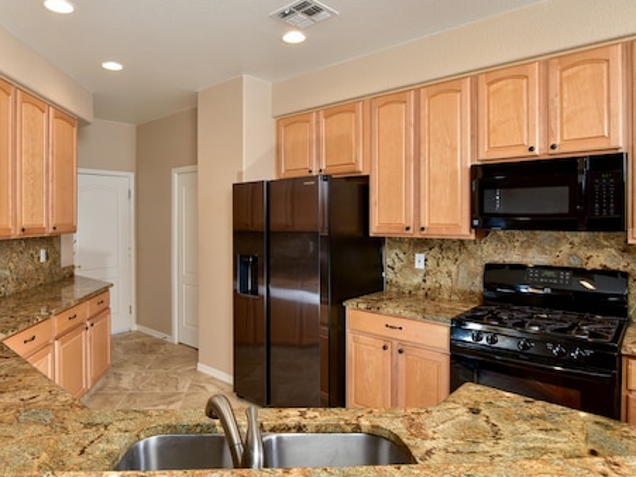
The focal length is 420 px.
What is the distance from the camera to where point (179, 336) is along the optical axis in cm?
486

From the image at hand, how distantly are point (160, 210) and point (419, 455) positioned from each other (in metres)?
4.64

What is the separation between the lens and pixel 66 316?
2.84m

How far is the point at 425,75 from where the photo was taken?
9.51 ft

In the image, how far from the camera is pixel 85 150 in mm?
4669

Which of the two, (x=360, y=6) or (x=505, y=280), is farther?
(x=505, y=280)

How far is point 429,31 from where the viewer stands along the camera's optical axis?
2.81m

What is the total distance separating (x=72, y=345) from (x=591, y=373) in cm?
317

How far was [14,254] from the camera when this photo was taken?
3153 mm

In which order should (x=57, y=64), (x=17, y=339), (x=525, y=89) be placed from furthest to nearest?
(x=57, y=64), (x=525, y=89), (x=17, y=339)

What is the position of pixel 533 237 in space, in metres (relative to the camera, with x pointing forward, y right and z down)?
(2.92, 1.38, -0.01)

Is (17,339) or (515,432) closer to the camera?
(515,432)

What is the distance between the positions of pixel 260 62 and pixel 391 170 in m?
1.32

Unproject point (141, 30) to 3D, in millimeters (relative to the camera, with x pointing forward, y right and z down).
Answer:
(2580, -1143, -1348)

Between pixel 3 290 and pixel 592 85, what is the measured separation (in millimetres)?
4083

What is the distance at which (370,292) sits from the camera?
3333 mm

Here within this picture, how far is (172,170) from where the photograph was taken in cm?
477

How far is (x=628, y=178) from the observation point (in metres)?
2.35

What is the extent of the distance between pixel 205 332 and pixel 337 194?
6.44ft

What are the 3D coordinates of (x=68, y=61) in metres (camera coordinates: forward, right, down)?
(3.03, -1.94, -1.37)

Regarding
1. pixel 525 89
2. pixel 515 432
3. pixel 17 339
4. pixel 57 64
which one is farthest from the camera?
pixel 57 64

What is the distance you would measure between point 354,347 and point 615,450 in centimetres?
199
